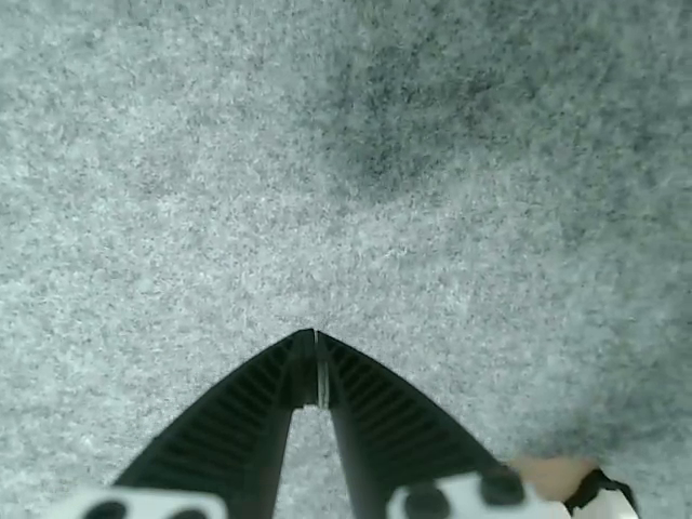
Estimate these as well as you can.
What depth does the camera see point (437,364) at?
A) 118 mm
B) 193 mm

B

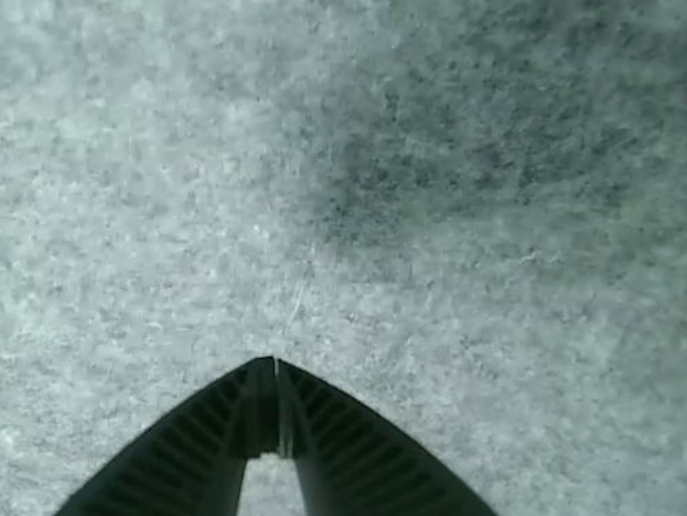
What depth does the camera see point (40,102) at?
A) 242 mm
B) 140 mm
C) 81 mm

B

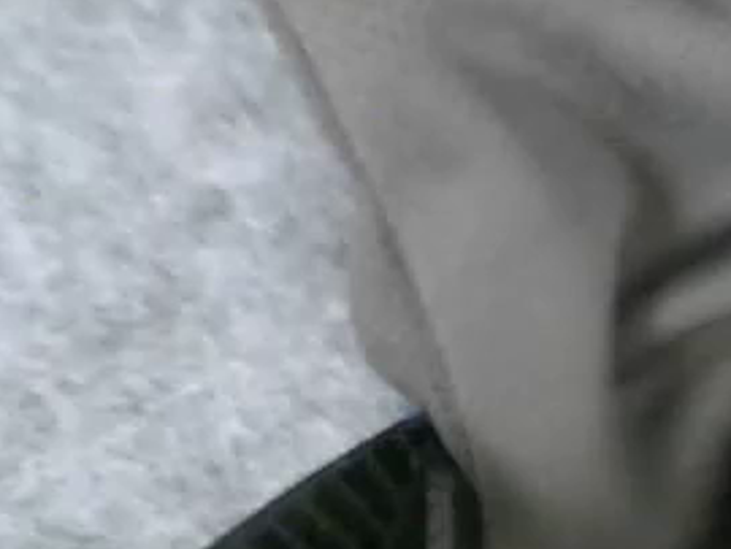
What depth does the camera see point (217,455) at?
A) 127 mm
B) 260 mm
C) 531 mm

A

